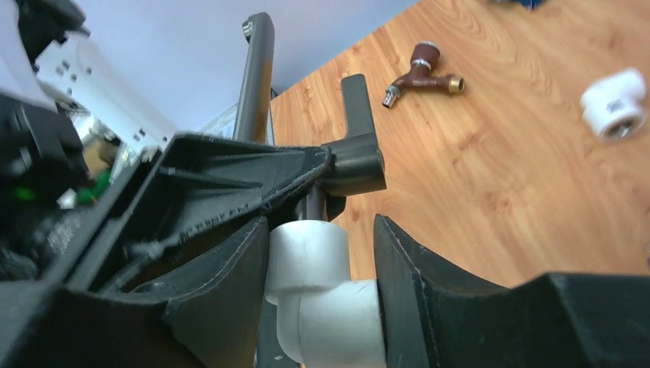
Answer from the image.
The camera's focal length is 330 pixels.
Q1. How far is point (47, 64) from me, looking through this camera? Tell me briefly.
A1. 14.0 in or so.

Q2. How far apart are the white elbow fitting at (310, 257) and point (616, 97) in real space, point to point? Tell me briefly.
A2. My estimate is 13.4 in.

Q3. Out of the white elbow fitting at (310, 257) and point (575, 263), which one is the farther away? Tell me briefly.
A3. The more distant is point (575, 263).

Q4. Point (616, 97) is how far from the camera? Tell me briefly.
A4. Roughly 11.7 in.

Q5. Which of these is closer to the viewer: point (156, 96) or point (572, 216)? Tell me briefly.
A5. That's point (572, 216).

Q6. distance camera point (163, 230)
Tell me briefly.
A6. Somewhere near 5.8 in.

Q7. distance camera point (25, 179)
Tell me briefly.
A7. About 7.4 in from the camera.

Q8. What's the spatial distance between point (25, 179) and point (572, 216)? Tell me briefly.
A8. 16.7 in

